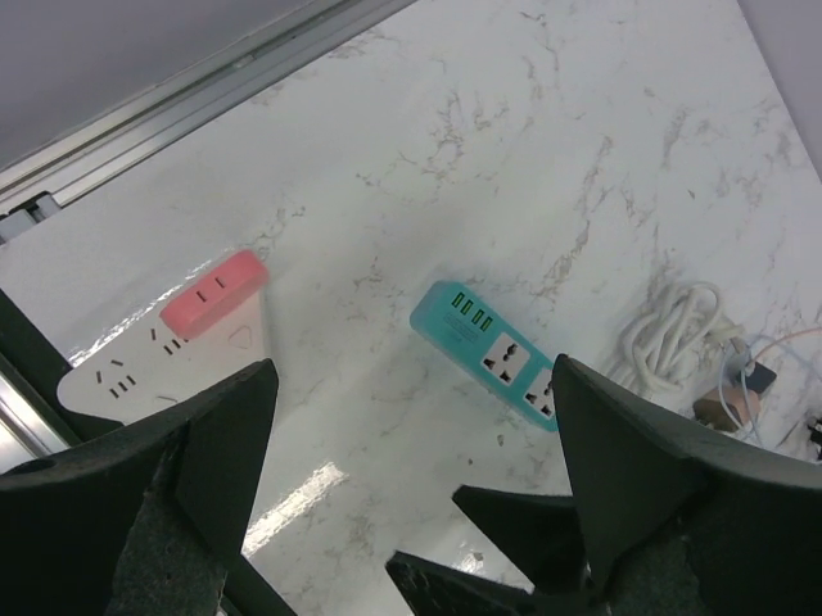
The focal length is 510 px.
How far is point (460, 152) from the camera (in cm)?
42.9
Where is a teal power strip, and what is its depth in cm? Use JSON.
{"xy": [452, 317], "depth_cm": 39.7}
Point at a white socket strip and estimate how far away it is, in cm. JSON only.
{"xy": [147, 371], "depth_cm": 32.6}
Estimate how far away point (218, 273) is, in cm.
28.7
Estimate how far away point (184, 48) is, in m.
0.363
